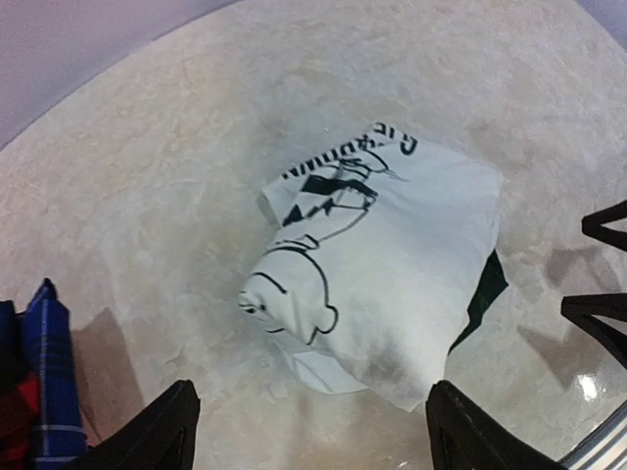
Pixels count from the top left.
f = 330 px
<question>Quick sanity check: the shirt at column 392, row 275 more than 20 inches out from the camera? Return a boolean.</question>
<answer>false</answer>
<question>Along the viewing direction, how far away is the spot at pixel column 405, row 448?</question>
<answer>roughly 9.3 inches</answer>
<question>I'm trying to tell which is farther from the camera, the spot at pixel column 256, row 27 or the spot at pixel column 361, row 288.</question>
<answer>the spot at pixel column 256, row 27</answer>
